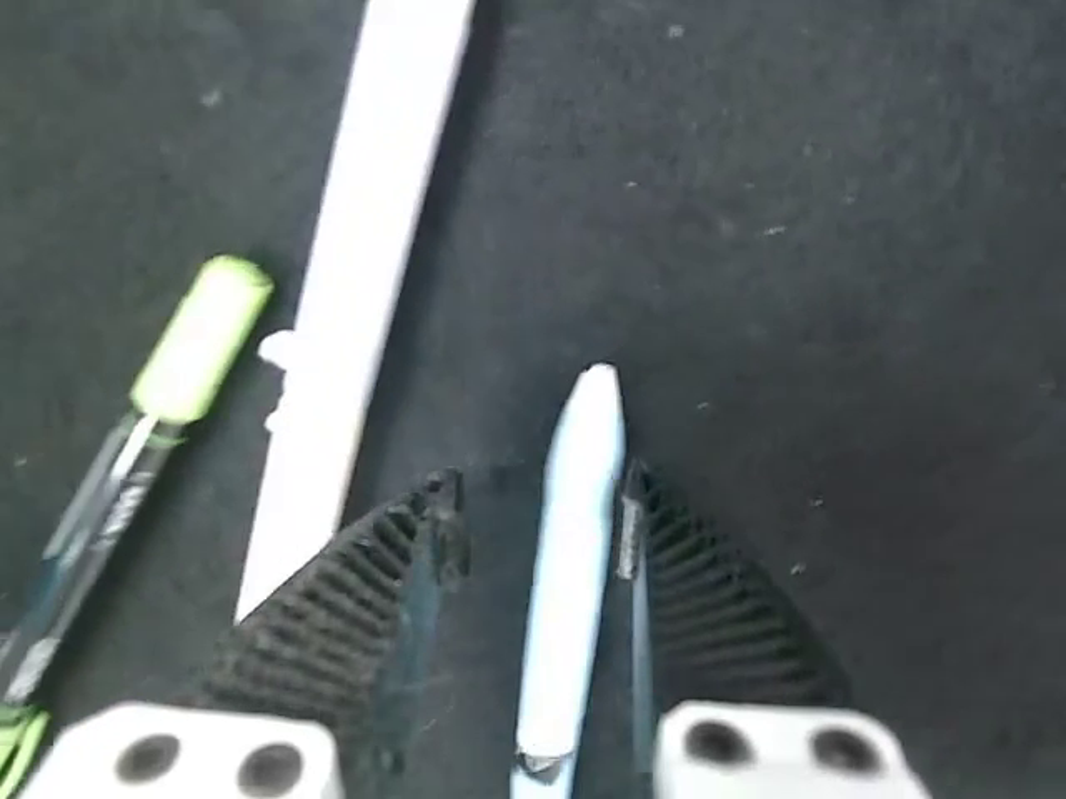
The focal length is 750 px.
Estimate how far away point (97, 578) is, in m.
0.14
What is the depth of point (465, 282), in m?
0.12
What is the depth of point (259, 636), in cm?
9.2
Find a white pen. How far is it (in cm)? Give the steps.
Location: (587, 453)
Endpoints: (534, 578), (604, 587)
Size in the image = √((604 - 534)² + (587 - 578)²) = 71 px
Physical size ≈ 1.3 cm
Distance = focal length × physical size / size in the image = 750 × 1.3 / 71 = 13.7 cm
